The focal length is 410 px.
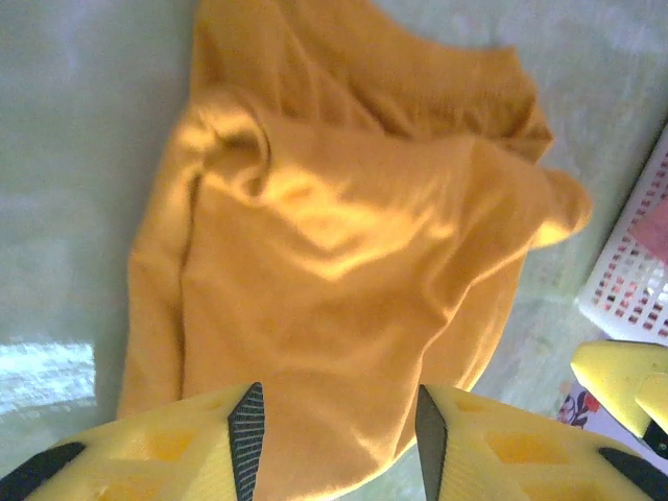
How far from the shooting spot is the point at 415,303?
0.186m

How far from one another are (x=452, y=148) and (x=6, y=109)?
14.5cm

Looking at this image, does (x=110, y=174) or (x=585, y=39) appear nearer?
(x=110, y=174)

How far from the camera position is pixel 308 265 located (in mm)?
152

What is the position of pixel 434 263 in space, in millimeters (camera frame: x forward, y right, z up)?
(180, 44, -6)

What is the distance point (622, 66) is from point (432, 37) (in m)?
0.232

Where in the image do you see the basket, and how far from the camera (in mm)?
(639, 285), 416 mm

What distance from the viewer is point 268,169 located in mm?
119

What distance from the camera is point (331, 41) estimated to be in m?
0.155

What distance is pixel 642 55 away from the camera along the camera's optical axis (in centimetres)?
33.7

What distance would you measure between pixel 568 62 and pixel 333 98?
0.662 ft

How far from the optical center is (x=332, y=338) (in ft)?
0.584

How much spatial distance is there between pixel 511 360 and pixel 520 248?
28.2 centimetres

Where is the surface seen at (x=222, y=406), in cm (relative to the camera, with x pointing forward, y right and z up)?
(7.7, -2.1, -3.0)

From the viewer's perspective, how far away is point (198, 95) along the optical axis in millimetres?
124

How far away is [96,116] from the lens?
119mm

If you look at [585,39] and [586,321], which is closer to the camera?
[585,39]

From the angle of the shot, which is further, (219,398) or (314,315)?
(314,315)
